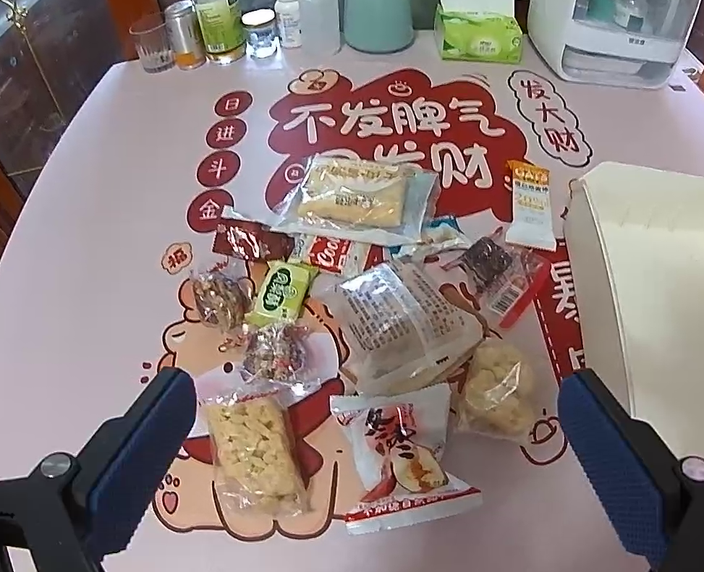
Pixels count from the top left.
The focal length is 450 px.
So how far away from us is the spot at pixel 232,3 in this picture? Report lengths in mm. 563 mm
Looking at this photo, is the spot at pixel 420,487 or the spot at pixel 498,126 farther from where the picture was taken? the spot at pixel 498,126
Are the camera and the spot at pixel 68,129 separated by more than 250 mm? yes
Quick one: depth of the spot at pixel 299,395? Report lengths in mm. 362 mm
